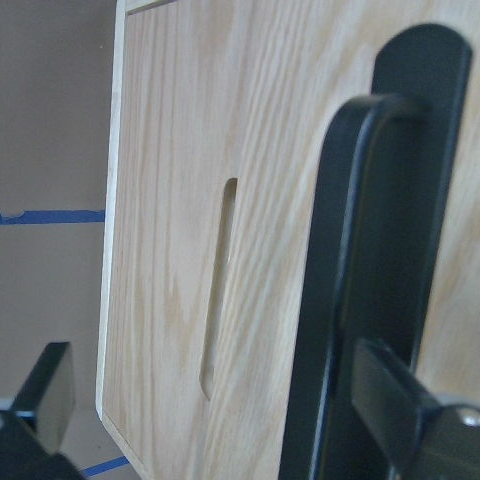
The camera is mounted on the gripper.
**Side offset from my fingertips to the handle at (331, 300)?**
32 millimetres to the right

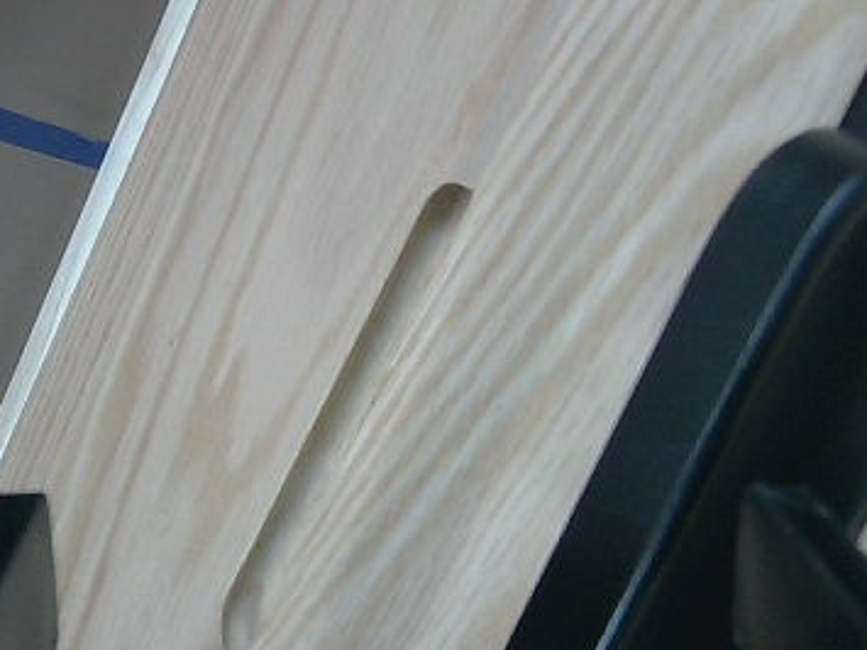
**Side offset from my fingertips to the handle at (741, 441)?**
43 millimetres to the right

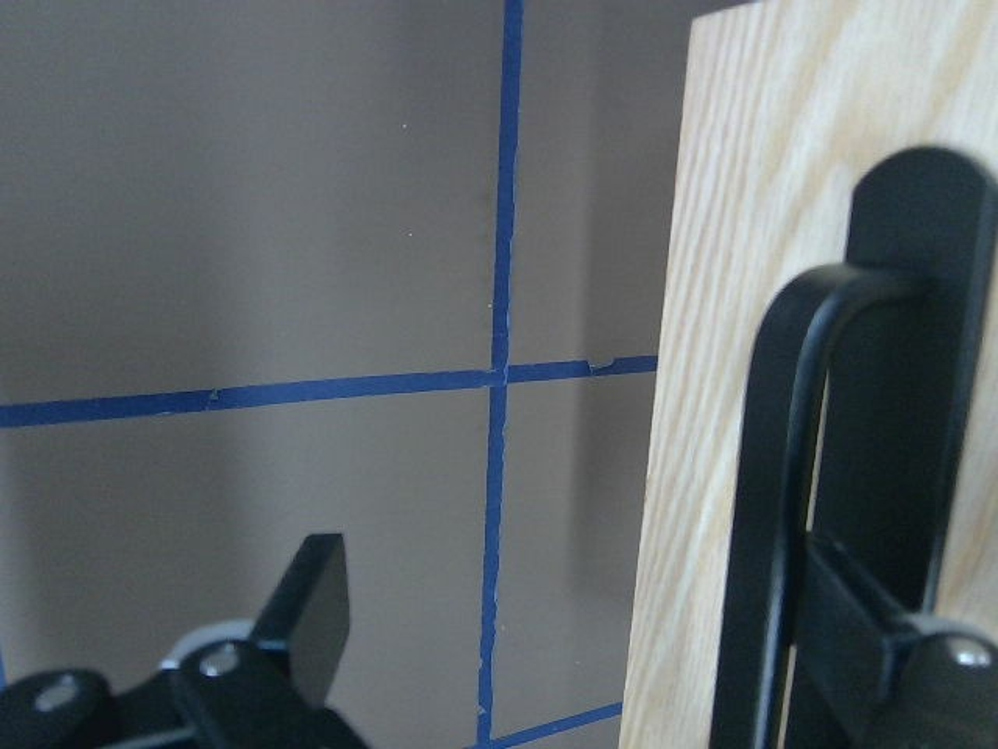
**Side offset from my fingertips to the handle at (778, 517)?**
38 millimetres to the right

